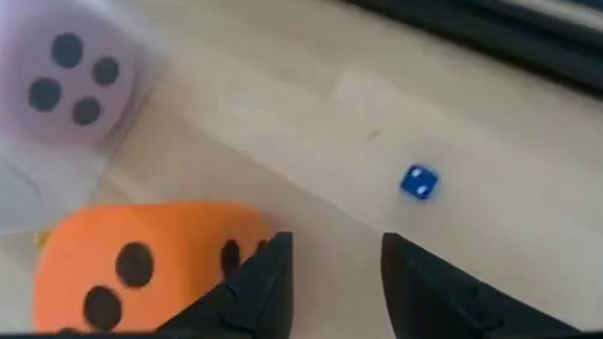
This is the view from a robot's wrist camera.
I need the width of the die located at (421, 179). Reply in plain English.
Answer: About 1.4 centimetres.
